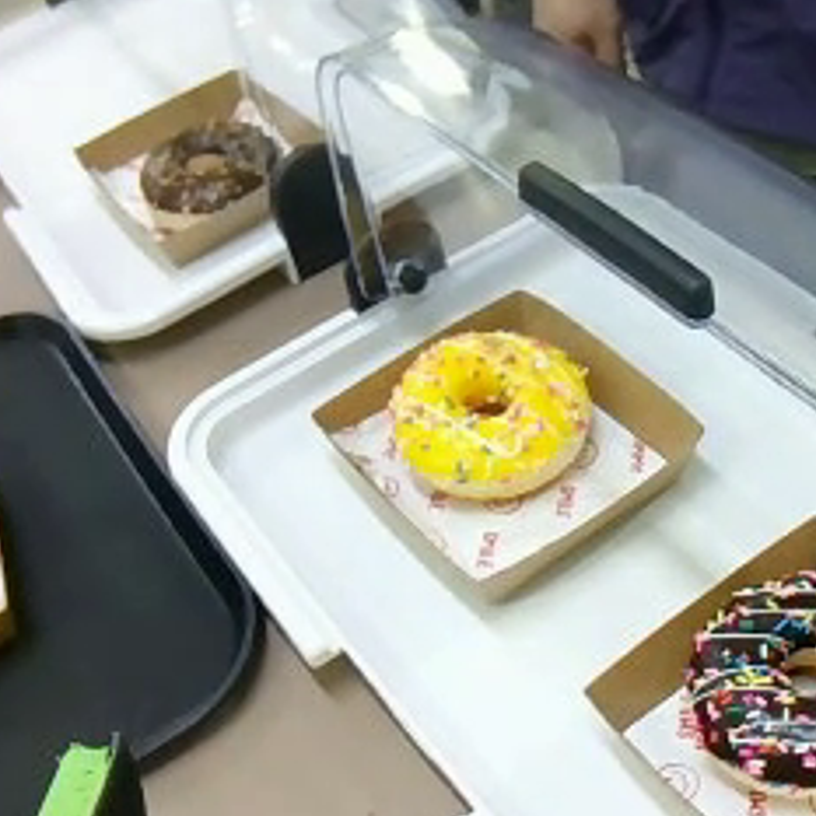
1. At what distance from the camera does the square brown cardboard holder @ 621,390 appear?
0.600 meters
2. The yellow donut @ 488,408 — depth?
0.600 meters
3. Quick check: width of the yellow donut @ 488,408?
0.091 meters
